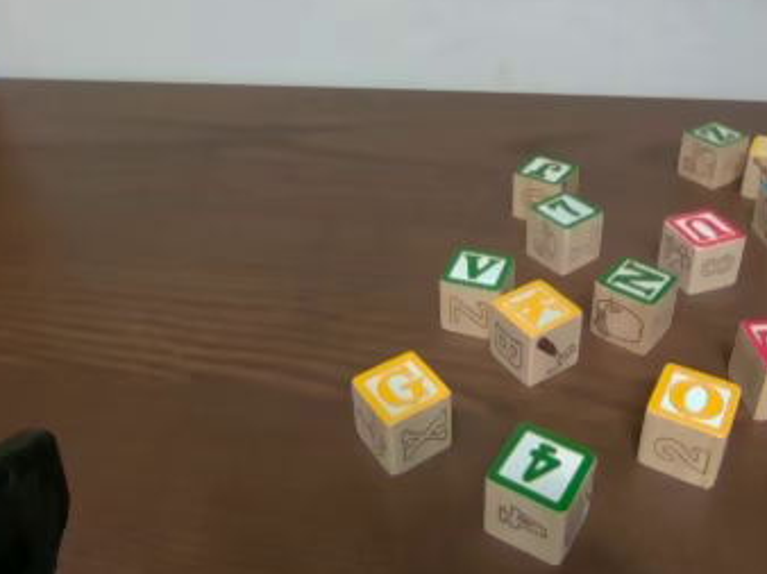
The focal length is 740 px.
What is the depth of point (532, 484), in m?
0.25
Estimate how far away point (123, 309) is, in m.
0.39
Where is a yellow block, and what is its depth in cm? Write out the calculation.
Pixel: (400, 389)
Edges: (368, 403), (431, 371)
Size in the image = √((431 - 368)² + (403 - 371)²) = 71 px
Physical size ≈ 2.8 cm
Distance = focal length · physical size / size in the image = 740 · 2.8 / 71 = 29.2 cm
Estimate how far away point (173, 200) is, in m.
0.49
